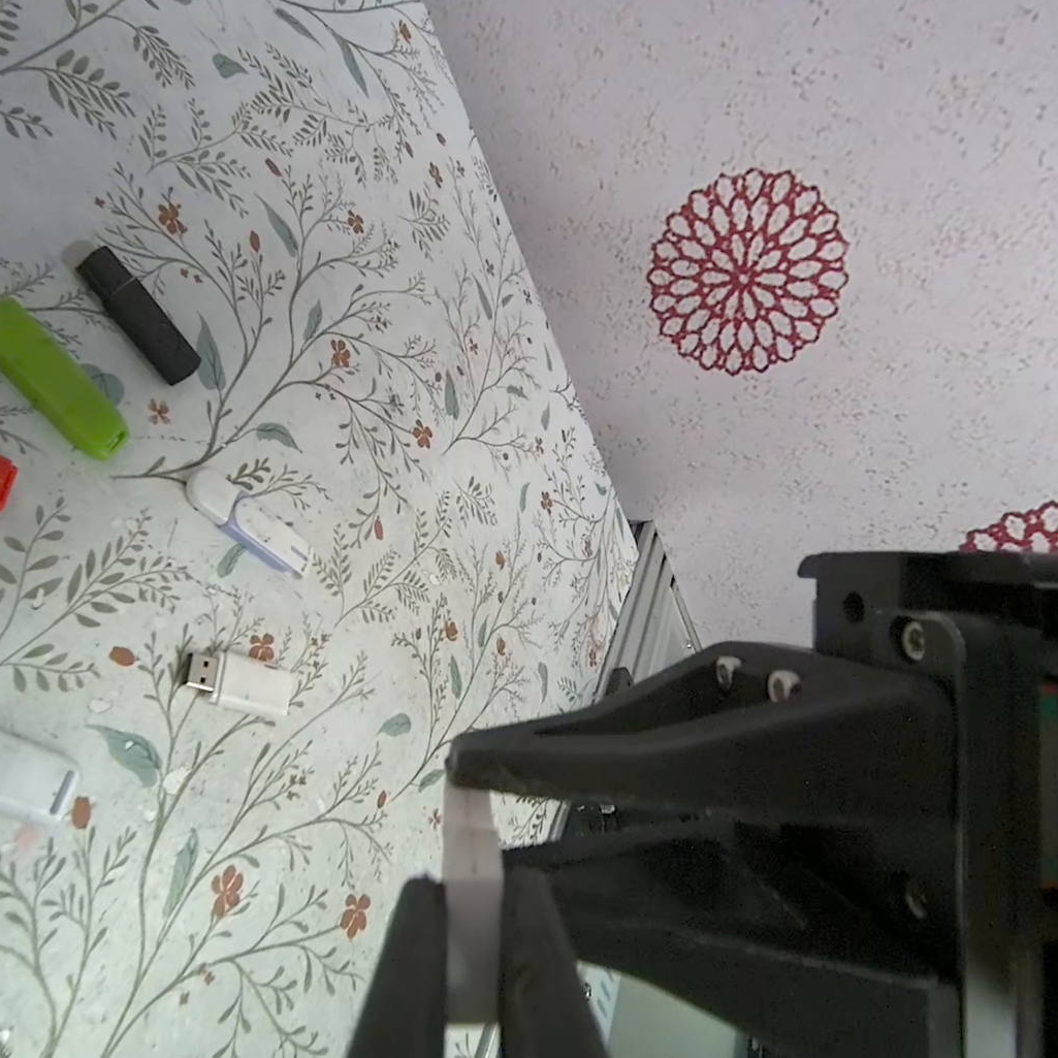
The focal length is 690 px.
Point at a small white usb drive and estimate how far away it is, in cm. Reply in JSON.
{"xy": [246, 685], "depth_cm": 27.4}
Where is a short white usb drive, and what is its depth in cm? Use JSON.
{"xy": [219, 495], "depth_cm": 28.0}
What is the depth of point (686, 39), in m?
0.578
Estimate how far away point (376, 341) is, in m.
0.401
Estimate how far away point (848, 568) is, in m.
0.148
